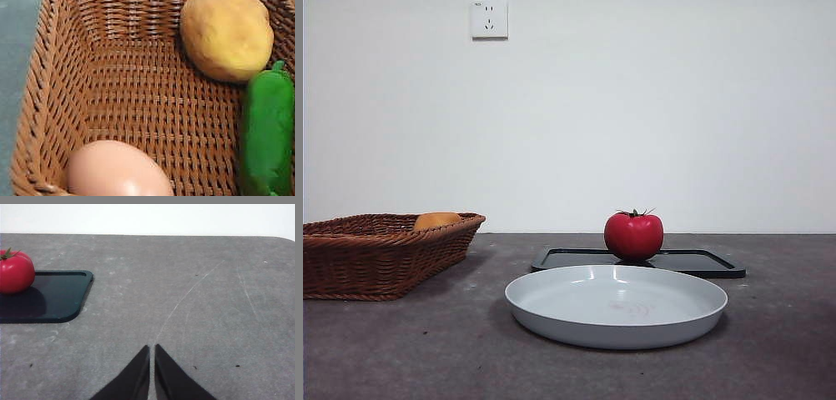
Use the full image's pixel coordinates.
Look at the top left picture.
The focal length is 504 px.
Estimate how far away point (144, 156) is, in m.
0.253
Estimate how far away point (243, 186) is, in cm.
27.9
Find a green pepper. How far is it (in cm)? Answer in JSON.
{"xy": [267, 140], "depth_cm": 28.7}
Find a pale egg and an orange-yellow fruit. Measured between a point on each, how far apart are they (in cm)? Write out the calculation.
Pale egg: pixel (120, 178), depth: about 23.4 cm
Orange-yellow fruit: pixel (226, 32), depth: about 35.2 cm
Difference across the image: about 11.7 cm
Depth difference = 35.2 - 23.4 = 11.8 cm
Straight-line distance = sqrt(difference across the image^2 + depth difference^2) = sqrt(11.7^2 + 11.8^2) = 16.6 cm
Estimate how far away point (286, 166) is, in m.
0.276
